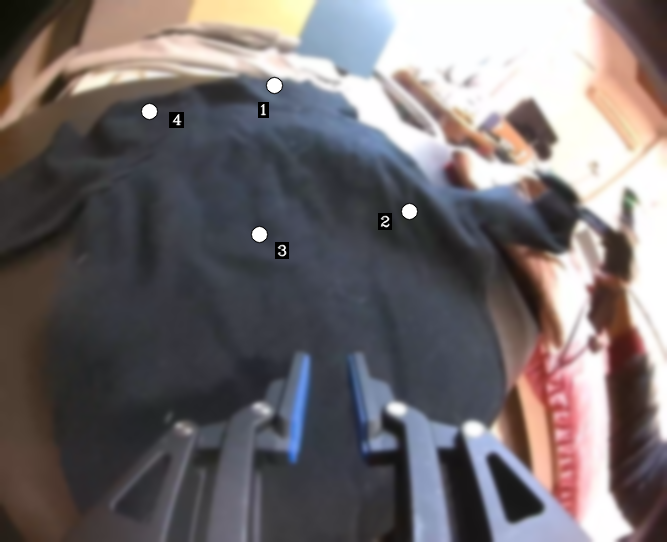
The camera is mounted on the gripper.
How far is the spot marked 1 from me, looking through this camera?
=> About 29.2 cm.
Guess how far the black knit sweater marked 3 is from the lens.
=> About 17.2 cm.
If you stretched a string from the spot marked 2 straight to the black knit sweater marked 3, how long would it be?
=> About 14.9 cm.
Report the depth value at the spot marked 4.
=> About 17.0 cm.
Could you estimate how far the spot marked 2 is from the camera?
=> About 23.7 cm.
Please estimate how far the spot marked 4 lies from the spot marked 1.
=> About 20.3 cm.
